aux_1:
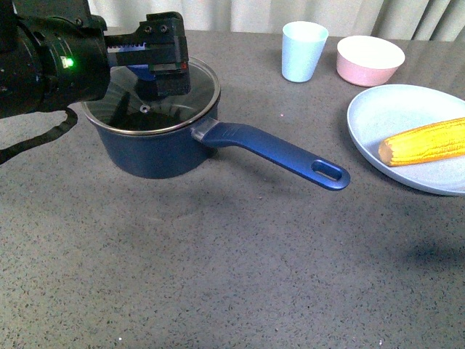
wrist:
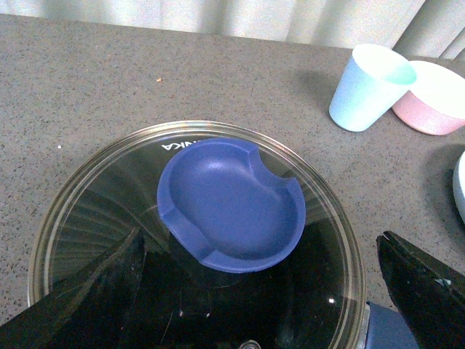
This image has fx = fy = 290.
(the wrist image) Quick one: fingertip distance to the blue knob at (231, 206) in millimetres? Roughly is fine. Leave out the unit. 24
